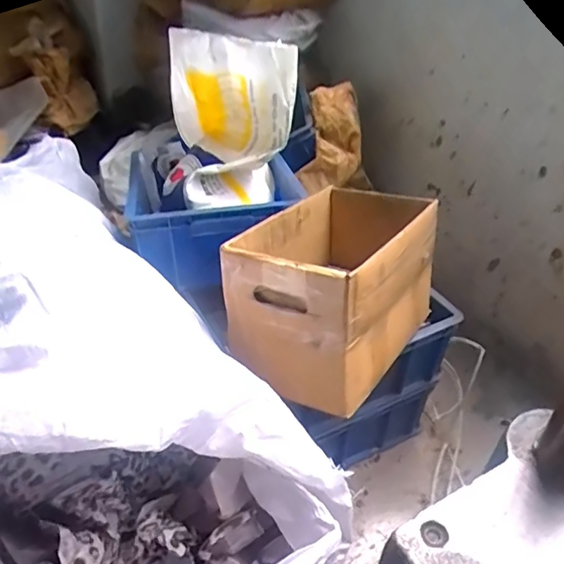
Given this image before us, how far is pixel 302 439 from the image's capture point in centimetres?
59.2

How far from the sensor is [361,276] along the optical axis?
0.610 metres

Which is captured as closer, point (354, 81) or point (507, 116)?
point (507, 116)

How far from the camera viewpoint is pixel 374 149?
1.427 meters

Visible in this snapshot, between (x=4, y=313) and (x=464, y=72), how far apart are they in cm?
99.3

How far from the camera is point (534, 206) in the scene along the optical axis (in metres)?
1.100

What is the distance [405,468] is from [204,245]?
54.3 cm

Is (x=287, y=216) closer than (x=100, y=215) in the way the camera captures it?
Yes

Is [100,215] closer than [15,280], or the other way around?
[15,280]

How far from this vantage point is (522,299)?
1.172 m

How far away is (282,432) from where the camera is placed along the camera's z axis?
57.2 centimetres

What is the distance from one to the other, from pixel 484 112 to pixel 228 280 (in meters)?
0.744

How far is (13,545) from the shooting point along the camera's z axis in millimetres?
506

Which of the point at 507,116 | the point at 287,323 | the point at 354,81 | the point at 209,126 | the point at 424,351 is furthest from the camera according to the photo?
the point at 354,81

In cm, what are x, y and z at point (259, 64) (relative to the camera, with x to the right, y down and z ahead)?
(-3.8, -36.1, 88.8)

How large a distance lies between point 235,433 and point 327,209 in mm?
448

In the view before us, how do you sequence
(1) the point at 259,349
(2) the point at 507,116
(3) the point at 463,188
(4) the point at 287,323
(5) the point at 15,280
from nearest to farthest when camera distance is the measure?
1. (5) the point at 15,280
2. (4) the point at 287,323
3. (1) the point at 259,349
4. (2) the point at 507,116
5. (3) the point at 463,188

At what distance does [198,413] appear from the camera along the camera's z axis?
509 mm

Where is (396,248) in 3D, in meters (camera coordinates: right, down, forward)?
(0.144, -0.042, 0.675)

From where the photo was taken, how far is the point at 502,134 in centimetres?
109.6

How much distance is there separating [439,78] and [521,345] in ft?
2.045

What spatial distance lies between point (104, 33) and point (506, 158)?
121.4cm

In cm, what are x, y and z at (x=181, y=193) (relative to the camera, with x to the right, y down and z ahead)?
(-17.4, -15.3, 92.5)
